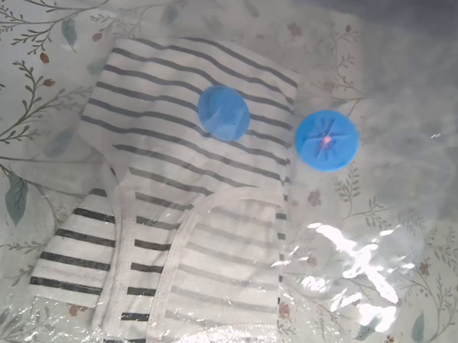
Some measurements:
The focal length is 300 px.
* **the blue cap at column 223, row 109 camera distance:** 30 cm
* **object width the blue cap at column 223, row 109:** 6 cm
